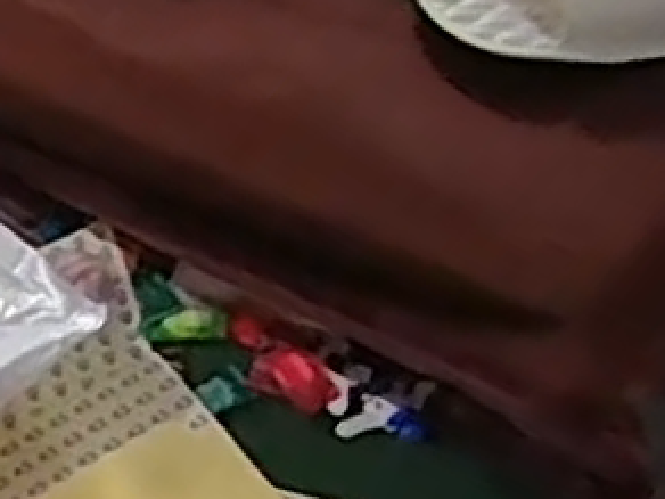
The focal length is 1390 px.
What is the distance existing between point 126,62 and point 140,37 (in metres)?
0.018

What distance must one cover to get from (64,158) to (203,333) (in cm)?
12.2

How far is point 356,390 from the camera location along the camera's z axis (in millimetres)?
716

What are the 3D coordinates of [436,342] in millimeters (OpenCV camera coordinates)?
(48, 44, 663)

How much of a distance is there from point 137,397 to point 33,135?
0.519ft

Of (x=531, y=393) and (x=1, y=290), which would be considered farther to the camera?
(x=1, y=290)

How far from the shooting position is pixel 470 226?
0.690 meters

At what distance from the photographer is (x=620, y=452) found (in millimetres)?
625

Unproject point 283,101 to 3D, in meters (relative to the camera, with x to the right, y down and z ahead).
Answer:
(-0.027, -0.081, 0.758)

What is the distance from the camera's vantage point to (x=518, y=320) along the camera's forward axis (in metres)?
0.654

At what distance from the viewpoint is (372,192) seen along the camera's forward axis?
716mm

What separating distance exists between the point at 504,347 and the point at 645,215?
0.307ft

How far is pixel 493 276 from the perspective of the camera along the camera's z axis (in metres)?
0.663

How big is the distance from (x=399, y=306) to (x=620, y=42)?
19.7cm

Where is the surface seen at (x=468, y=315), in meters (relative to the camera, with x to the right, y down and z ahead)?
(0.063, 0.031, 0.662)

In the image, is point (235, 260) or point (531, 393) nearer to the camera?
point (531, 393)

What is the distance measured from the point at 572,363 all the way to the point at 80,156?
281 millimetres

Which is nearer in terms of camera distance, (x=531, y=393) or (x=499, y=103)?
(x=531, y=393)

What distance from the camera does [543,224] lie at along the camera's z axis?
2.221ft

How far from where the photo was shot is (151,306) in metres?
0.756

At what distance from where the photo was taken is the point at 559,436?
62.4cm
